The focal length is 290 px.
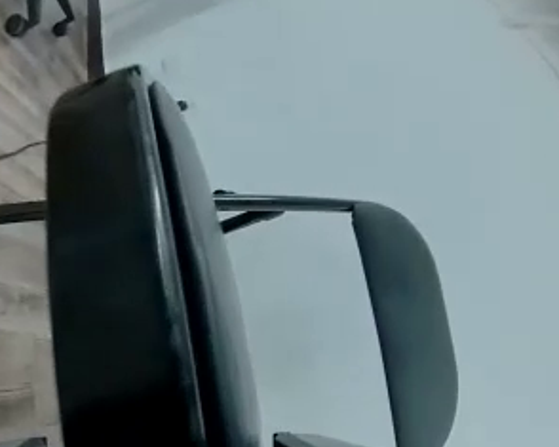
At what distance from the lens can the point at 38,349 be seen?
15.95 inches

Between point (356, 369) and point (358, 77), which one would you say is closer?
point (356, 369)

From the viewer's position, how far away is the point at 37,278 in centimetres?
47.0

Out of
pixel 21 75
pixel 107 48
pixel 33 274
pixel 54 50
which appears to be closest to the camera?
pixel 33 274

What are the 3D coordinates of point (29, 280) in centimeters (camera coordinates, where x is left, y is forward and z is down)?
(51.8, 44.4, 9.6)

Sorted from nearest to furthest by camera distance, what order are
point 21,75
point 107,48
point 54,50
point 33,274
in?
point 33,274, point 21,75, point 54,50, point 107,48

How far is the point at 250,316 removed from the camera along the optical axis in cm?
76.9

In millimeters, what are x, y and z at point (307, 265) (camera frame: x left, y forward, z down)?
(-80, 844, 115)

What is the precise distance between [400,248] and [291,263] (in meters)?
0.362

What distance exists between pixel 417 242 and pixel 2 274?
0.797 metres

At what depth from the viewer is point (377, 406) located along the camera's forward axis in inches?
28.55

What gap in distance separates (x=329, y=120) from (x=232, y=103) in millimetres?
332

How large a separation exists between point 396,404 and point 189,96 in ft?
3.658

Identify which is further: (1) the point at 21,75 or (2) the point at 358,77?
(2) the point at 358,77

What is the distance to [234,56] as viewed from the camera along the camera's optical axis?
1.136 meters

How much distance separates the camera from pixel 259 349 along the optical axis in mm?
748

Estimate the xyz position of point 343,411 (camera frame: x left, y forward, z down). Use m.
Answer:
(-0.208, 0.710, 0.490)

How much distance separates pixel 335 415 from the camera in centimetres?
70.4

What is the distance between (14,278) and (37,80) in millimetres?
668

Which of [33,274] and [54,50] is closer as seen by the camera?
[33,274]

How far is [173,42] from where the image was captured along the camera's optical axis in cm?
117.4

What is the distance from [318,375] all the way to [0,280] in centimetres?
81.1

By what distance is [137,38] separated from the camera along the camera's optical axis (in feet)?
3.931
